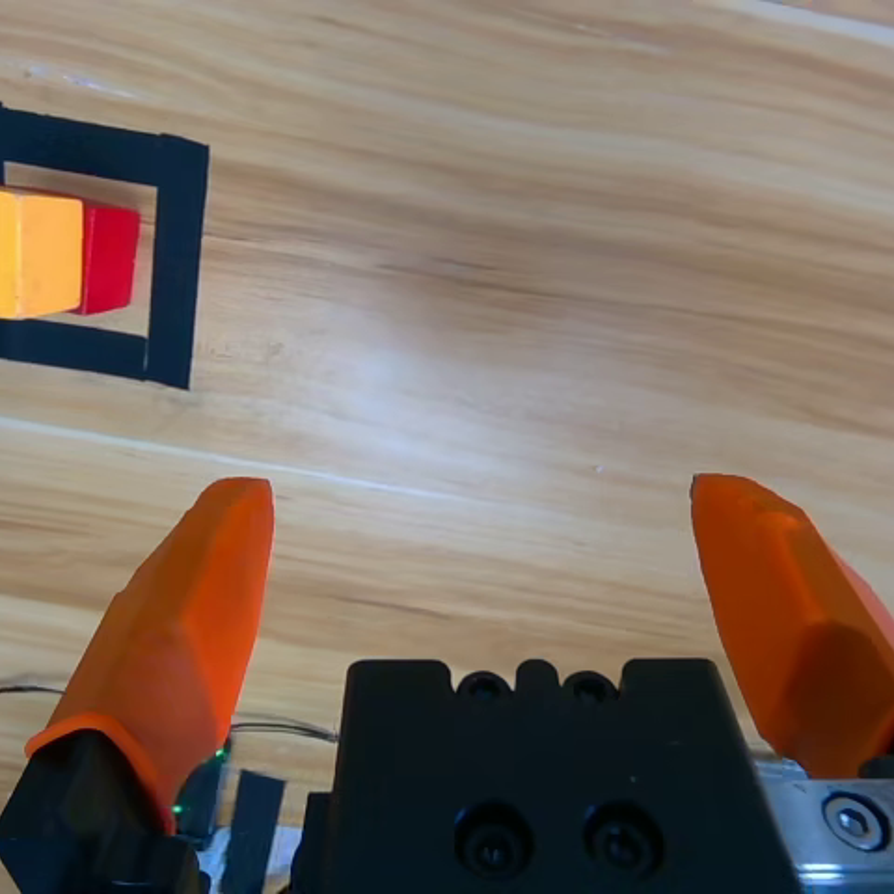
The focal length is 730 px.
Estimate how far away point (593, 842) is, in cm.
6.6
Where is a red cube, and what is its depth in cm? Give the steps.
Pixel: (108, 228)
Opposite edges: (102, 312), (113, 206)
Size in pixels = √((113 − 102)² + (312 − 206)²) = 107 px
Actual size ≈ 4.0 cm
Depth = focal length × actual size / size in pixels = 730 × 4.0 / 107 = 27.3 cm
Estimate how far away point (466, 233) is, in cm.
30.2
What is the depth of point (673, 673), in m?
0.08
